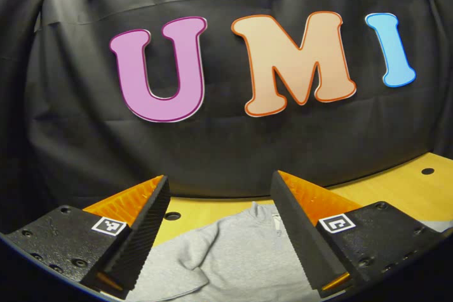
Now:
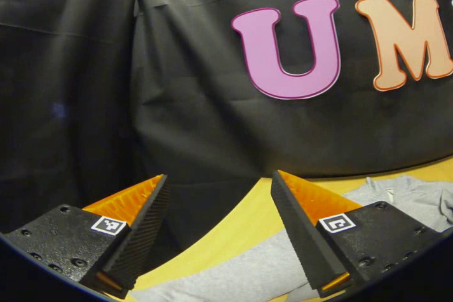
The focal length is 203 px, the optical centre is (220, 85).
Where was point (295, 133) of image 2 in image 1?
[166, 155]
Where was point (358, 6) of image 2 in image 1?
[234, 25]
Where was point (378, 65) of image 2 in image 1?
[252, 89]
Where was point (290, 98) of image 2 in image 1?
[159, 121]
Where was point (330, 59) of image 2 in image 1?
[193, 83]
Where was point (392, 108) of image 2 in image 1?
[273, 133]
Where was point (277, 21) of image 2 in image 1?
[147, 43]
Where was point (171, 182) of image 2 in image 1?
[67, 196]
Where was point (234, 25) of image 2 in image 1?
[111, 45]
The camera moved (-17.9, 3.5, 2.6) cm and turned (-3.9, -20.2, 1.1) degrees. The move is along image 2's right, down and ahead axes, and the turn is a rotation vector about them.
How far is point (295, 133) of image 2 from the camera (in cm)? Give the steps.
Same point in image 1: (166, 155)
Lens distortion: too large to triangulate
Depth by eye ≈ 58.2 cm
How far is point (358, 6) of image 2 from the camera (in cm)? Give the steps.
Same point in image 1: (234, 25)
Lens distortion: too large to triangulate
Depth by eye ≈ 45.5 cm
